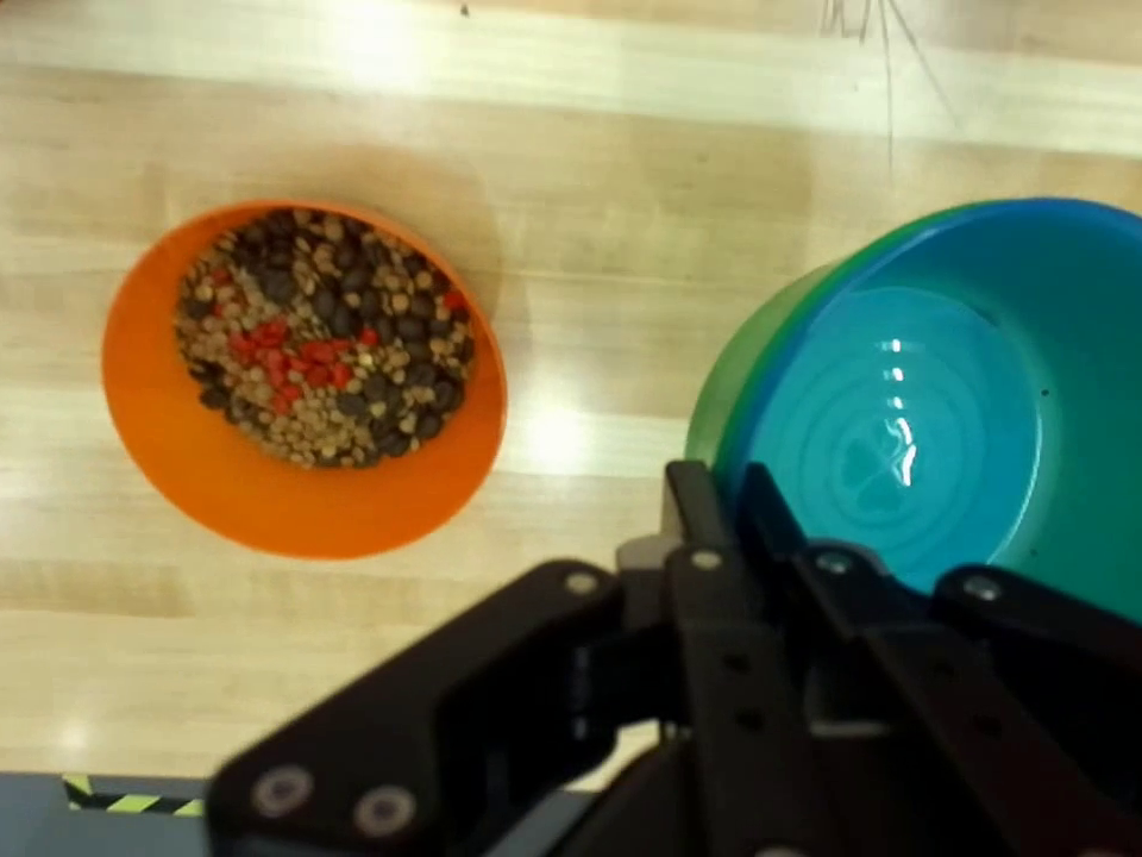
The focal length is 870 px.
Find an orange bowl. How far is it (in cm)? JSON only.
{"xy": [328, 513], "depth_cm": 30.2}
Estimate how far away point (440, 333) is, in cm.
29.1
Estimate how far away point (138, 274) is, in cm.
24.4
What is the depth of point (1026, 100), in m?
0.274
